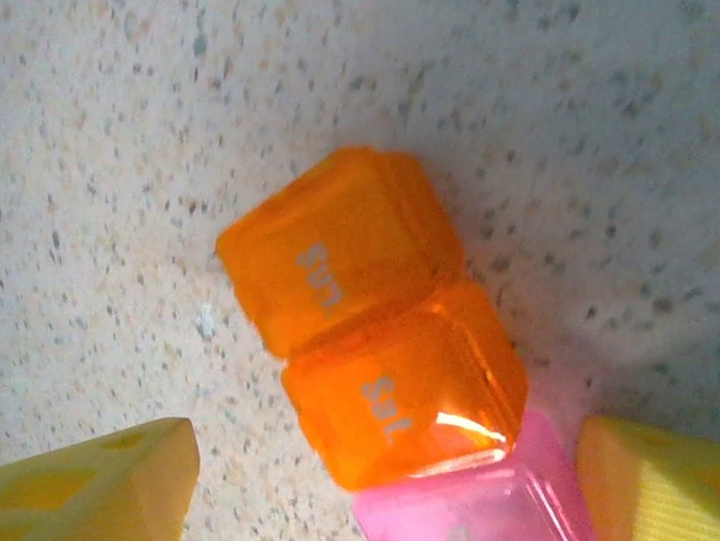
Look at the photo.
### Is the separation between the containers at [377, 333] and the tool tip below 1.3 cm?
Nope.

